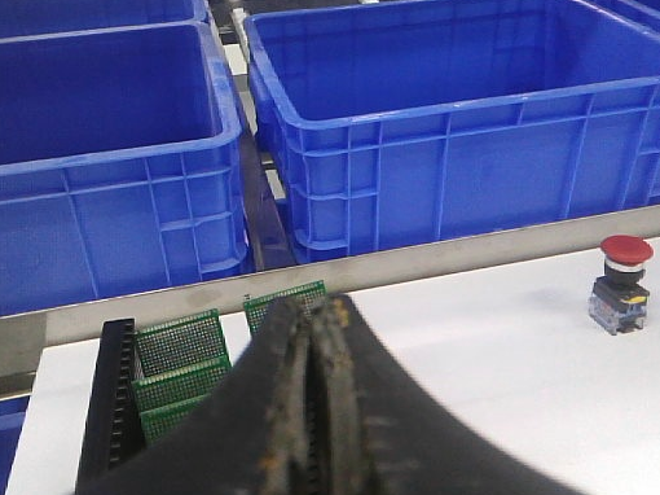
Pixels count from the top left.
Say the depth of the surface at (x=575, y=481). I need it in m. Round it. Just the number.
0.43
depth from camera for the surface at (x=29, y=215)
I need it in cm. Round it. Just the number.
51
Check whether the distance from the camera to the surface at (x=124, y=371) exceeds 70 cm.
No
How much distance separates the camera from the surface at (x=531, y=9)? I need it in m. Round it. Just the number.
0.84
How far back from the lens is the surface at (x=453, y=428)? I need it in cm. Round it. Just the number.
8
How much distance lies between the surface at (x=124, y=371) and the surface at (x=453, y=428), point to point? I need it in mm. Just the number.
357
